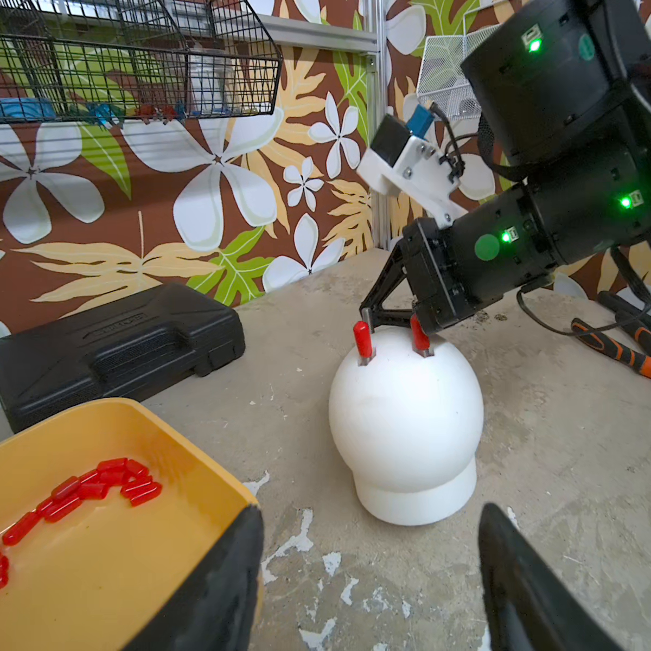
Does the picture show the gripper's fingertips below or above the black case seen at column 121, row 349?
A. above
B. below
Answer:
B
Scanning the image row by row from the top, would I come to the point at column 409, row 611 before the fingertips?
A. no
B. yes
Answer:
A
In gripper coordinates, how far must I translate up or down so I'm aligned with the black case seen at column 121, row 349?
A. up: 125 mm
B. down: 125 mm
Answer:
B
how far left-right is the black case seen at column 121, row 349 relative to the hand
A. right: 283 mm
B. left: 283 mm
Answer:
B
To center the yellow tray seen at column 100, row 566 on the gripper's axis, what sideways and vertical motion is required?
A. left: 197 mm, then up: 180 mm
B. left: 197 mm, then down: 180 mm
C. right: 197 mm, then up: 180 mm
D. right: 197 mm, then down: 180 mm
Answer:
B
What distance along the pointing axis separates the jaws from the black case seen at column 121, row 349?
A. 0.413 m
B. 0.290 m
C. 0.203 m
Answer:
B
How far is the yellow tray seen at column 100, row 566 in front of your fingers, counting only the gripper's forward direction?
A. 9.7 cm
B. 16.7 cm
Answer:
A
